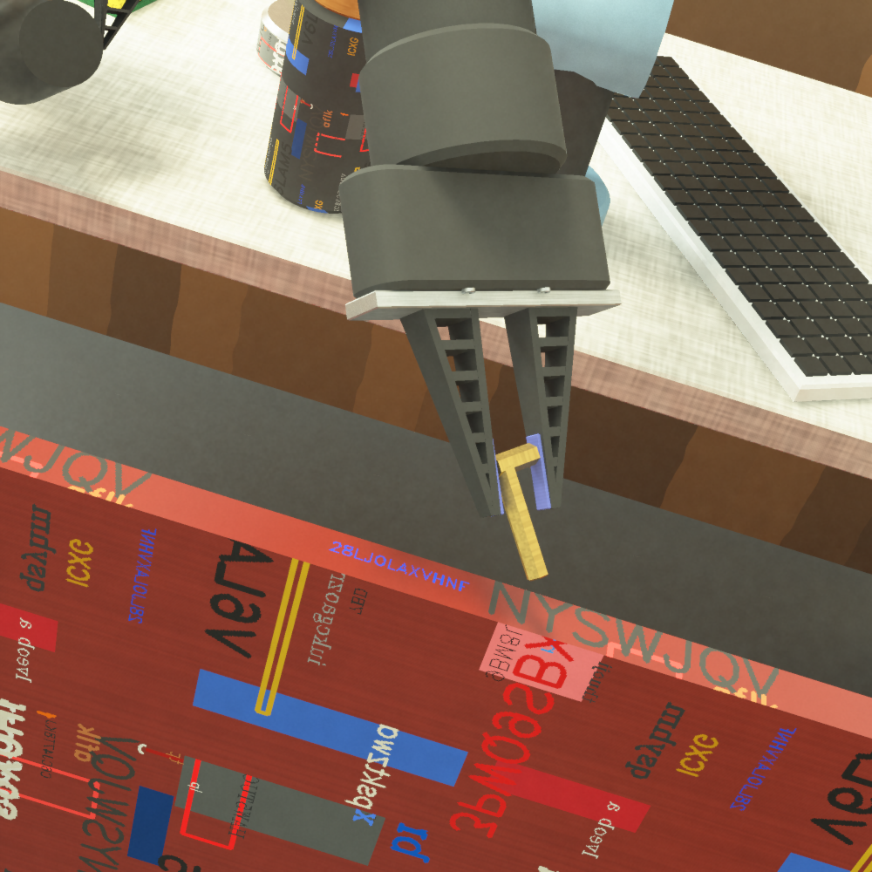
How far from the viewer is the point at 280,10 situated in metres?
1.048

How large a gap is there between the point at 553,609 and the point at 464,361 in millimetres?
98

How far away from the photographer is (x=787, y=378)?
88.4cm

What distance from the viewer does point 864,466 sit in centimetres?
88.6

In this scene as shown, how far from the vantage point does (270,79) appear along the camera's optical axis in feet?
3.402

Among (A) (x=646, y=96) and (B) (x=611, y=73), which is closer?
(B) (x=611, y=73)

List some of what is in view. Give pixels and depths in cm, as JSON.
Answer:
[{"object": "cup", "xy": [45, 49], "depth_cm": 76.8}]

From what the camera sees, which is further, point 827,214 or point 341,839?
point 827,214

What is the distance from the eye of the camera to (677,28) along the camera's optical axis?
1.423 m

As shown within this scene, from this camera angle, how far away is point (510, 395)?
1.739m

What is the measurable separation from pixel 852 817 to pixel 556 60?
0.503 m

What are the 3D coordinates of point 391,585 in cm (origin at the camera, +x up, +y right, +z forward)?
(-5.4, -1.6, 50.7)

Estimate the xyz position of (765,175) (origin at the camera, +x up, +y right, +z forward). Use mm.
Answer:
(198, 250, 1074)

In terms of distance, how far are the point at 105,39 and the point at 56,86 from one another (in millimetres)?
74

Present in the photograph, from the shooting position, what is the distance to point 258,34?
1050 millimetres

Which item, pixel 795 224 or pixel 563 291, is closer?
pixel 563 291

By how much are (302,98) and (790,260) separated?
36.0cm

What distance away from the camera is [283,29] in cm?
102.5
